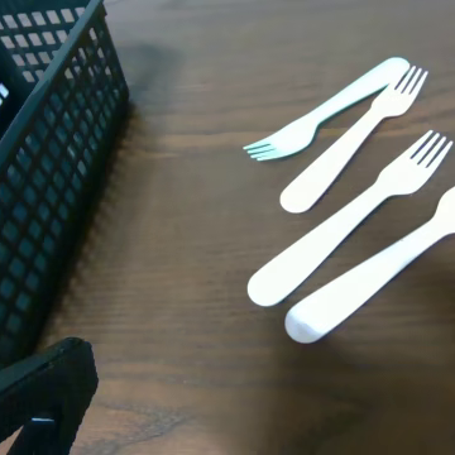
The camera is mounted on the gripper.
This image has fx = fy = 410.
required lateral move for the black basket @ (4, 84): left
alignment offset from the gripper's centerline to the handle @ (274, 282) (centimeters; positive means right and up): [-1, -5]
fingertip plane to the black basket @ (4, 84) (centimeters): 29
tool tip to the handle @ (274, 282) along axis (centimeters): 12
